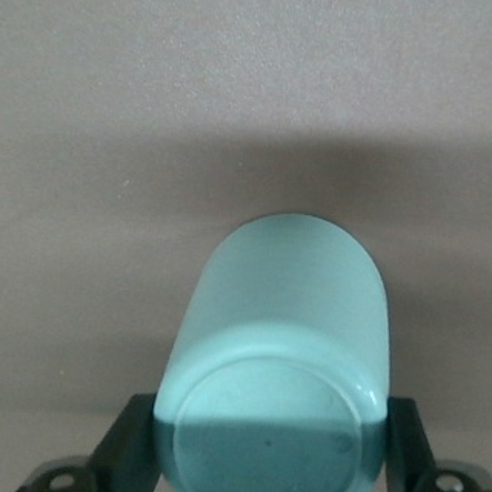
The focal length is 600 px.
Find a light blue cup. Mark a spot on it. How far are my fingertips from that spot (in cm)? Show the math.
Where the fingertips would meet: at (276, 428), depth: about 16.4 cm
Light blue cup: at (272, 392), depth: about 13.7 cm
Forward = object depth - fingertip depth = 13.7 - 16.4 = -2.7 cm
Right of the fingertips: about 0.1 cm
Down from the fingertips: about -1.8 cm
Total distance = sqrt(forward^2 + right^2 + down^2) = sqrt((-2.7)^2 + 0.1^2 + (-1.8)^2) = 3.2 cm
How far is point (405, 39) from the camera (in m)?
0.20
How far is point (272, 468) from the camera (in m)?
0.14
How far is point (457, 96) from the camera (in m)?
0.20
